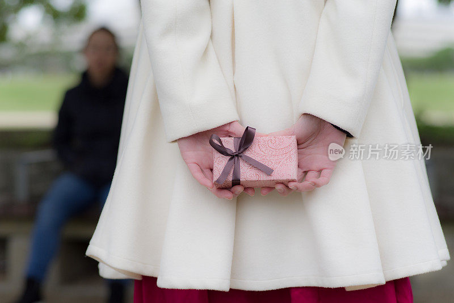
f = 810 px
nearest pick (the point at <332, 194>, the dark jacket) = point at <332, 194>
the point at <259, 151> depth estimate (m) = 1.54
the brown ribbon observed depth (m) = 1.54
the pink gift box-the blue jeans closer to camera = pink gift box
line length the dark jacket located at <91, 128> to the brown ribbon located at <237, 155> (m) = 1.93
